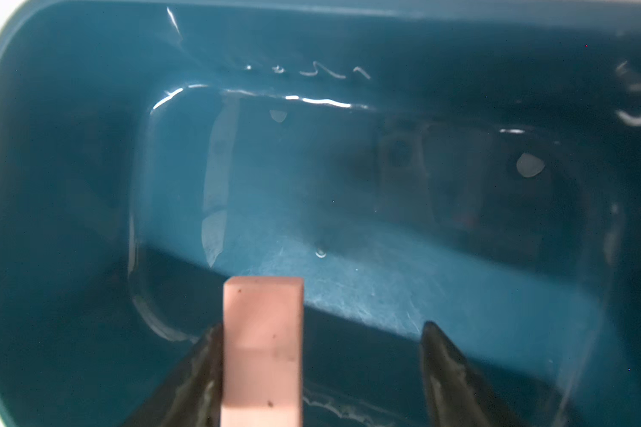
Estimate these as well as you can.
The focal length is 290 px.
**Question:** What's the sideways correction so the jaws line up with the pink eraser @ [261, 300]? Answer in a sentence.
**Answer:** The off-center distance of the pink eraser from the gripper centerline is 18 millimetres to the left.

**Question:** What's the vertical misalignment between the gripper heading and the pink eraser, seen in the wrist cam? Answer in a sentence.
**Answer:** In gripper coordinates, the vertical delta from the gripper's pointing axis to the pink eraser is 19 millimetres up.

